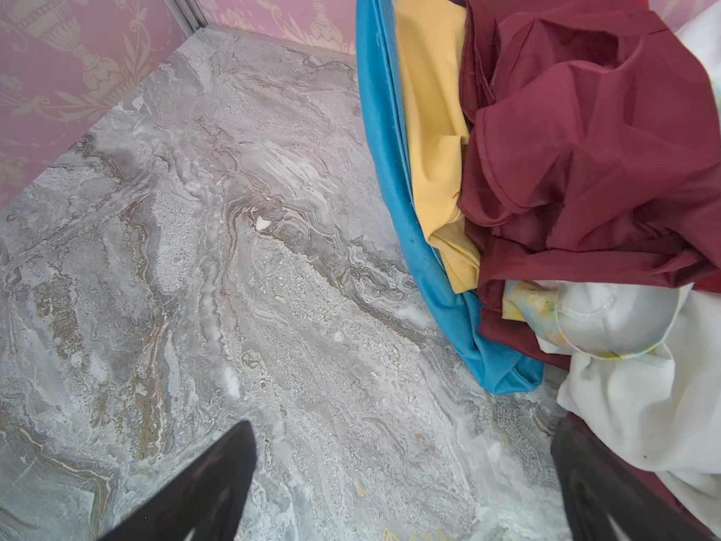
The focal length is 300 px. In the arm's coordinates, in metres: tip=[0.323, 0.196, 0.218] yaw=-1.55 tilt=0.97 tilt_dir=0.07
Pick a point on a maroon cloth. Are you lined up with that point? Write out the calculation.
Maroon cloth: at (595, 196)
Where the gripper would land if it went straight down: (415, 438)
Offset right in the image ≈ 0.101 m
Offset up in the image ≈ 0.100 m
Image right, in the arm's axes = (cos(yaw), sin(yaw)) = (cos(-1.55), sin(-1.55)) = (0.021, -1.000)
Image up, in the arm's axes = (-sin(yaw), cos(yaw)) = (1.000, 0.021)
Move = offset right · image right + offset up · image up = 0.101 · (0.021, -1.000) + 0.100 · (1.000, 0.021) = (0.102, -0.099) m
Goal = tip + move = (0.323, 0.196) + (0.102, -0.099) = (0.425, 0.097) m
Length of the move = √(0.102² + (-0.099)²) = 0.142 m
Lined up (within 0.02 m)? 0.142 ≥ 0.02, so no
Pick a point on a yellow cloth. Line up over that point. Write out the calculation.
Yellow cloth: at (442, 134)
Where the gripper would land if it went straight down: (415, 438)
Offset right in the image ≈ 0.028 m
Offset up in the image ≈ 0.159 m
Image right, in the arm's axes = (cos(yaw), sin(yaw)) = (cos(-1.55), sin(-1.55)) = (0.021, -1.000)
Image up, in the arm's axes = (-sin(yaw), cos(yaw)) = (1.000, 0.021)
Move = offset right · image right + offset up · image up = 0.028 · (0.021, -1.000) + 0.159 · (1.000, 0.021) = (0.160, -0.025) m
Goal = tip + move = (0.323, 0.196) + (0.160, -0.025) = (0.483, 0.171) m
Length of the move = √(0.160² + (-0.025)²) = 0.162 m
Already lined up (within 0.02 m)? 0.162 ≥ 0.02, so no
